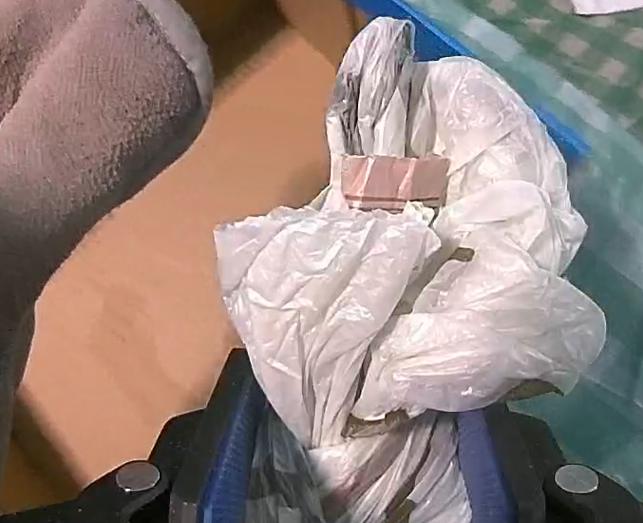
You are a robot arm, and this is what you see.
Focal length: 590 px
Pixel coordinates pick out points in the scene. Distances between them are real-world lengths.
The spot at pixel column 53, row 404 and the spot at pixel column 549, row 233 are 29.9 cm apart.
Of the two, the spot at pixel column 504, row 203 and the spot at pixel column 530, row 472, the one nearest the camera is the spot at pixel column 530, row 472.
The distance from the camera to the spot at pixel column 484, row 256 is 9.7 cm.
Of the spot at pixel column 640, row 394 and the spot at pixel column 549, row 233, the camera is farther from the spot at pixel column 640, row 394.
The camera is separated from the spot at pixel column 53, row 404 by 30.9 cm.
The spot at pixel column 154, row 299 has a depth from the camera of 31.1 cm.
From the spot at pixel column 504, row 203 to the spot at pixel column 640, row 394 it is 21.6 cm.
